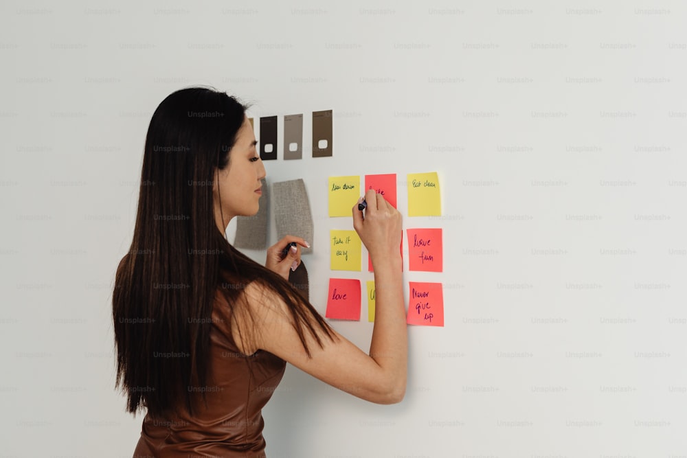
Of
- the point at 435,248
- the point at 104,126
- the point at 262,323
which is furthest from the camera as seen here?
the point at 104,126

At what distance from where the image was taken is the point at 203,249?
104cm

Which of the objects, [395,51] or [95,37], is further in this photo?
[95,37]

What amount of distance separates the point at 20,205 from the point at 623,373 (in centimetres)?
172

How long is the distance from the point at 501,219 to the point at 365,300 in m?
0.36

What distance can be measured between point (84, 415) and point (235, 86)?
105 cm

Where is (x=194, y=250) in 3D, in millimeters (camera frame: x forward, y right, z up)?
(1047, -284, -41)

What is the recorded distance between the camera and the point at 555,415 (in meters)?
1.12

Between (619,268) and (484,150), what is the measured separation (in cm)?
36

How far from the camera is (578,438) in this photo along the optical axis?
110 cm

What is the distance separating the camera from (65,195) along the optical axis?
65.5 inches

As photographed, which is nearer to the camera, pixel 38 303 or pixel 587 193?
pixel 587 193

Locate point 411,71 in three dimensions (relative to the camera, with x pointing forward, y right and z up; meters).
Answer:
(1.28, 0.16, 0.37)

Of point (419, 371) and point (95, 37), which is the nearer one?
point (419, 371)

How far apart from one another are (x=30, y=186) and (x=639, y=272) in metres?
1.69

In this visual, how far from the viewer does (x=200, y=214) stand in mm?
1059

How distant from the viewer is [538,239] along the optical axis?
1.14 m

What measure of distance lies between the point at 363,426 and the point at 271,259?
45 cm

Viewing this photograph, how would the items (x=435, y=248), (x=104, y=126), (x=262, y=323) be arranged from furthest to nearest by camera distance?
(x=104, y=126) → (x=435, y=248) → (x=262, y=323)

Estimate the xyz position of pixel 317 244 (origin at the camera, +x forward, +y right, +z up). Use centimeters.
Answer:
(137, -6, -4)

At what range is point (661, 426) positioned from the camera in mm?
1046

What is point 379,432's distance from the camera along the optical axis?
1.26m

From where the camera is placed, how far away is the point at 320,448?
1.33m
